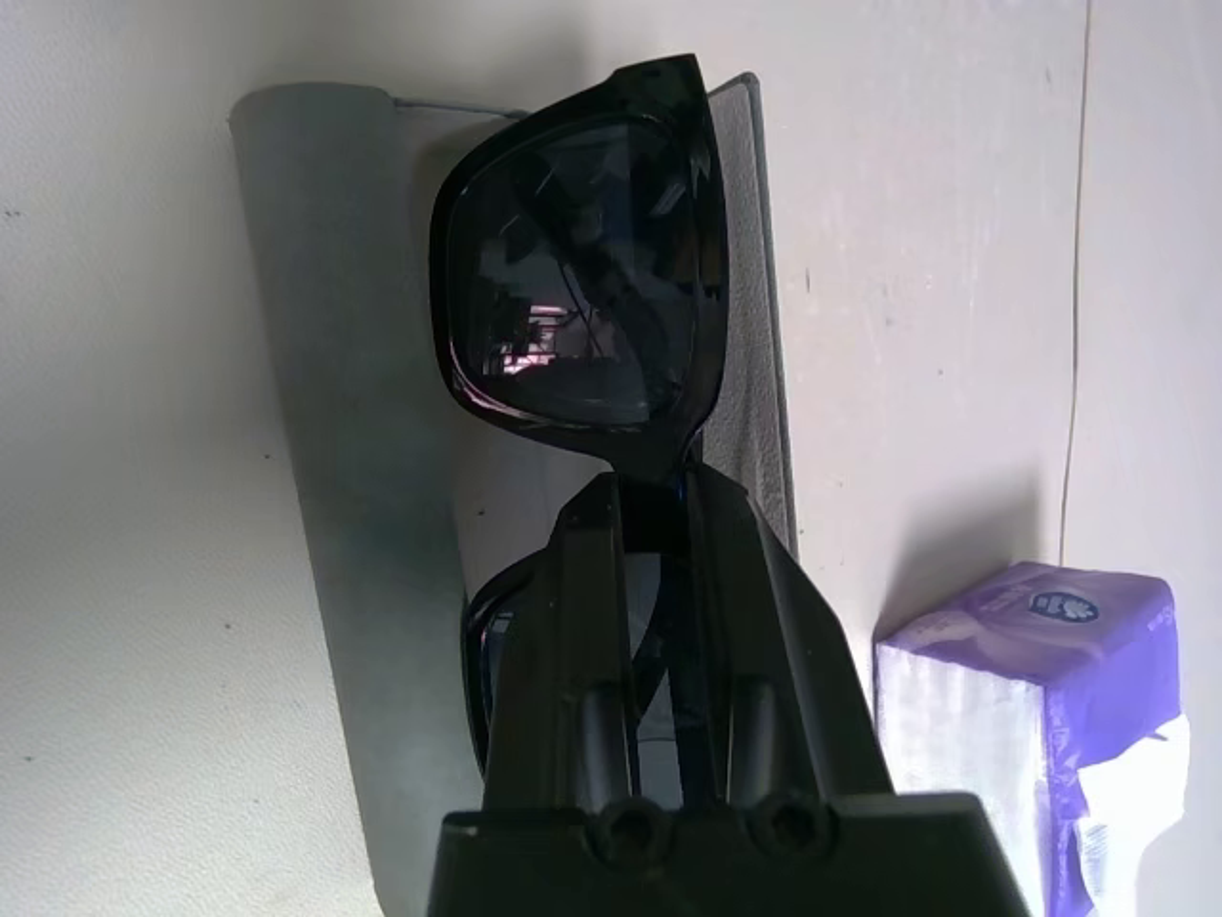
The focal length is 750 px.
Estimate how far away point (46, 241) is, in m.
0.114
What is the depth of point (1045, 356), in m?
0.326
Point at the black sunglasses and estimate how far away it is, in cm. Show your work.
Location: (575, 285)
Edges: (579, 92), (579, 451)
Apparent span = 451 - 92 = 359 px
Real span ≈ 5.7 cm
Depth = focal length · real span / apparent span = 750 · 5.7 / 359 = 11.9 cm
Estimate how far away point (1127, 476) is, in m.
0.402
